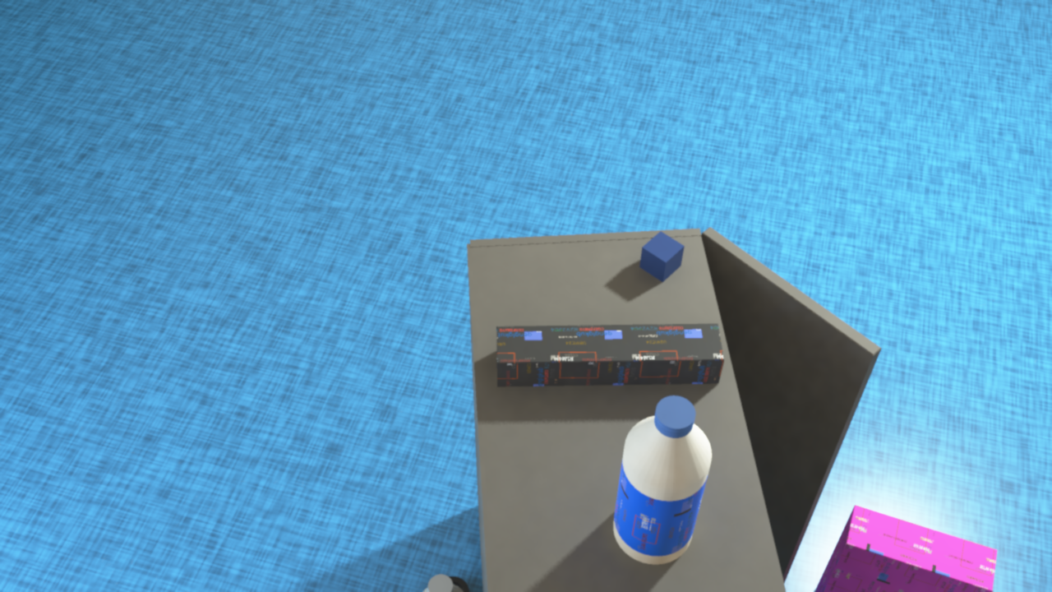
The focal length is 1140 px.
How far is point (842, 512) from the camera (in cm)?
164.5
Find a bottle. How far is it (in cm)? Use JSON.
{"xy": [662, 483], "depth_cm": 87.8}
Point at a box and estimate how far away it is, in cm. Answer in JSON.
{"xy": [609, 354], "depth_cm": 107.0}
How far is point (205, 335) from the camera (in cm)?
183.9
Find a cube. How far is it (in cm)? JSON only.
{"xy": [662, 256], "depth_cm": 116.0}
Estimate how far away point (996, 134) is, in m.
2.167
